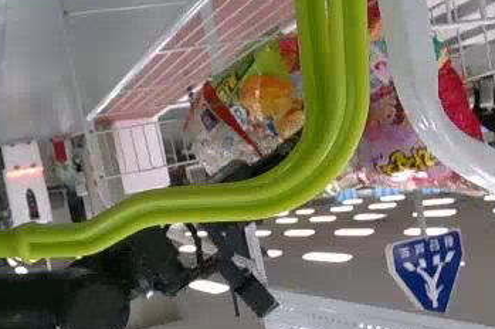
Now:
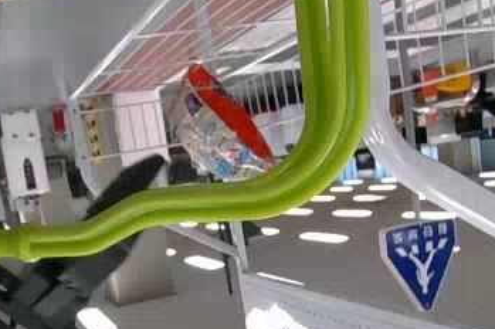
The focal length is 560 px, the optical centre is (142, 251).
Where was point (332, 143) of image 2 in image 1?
moved
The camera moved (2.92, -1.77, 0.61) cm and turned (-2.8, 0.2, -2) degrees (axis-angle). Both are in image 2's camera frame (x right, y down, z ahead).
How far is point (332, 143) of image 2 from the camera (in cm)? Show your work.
Match in image 1: it moved, so can't triangulate
Depth by eye: about 15.8 cm
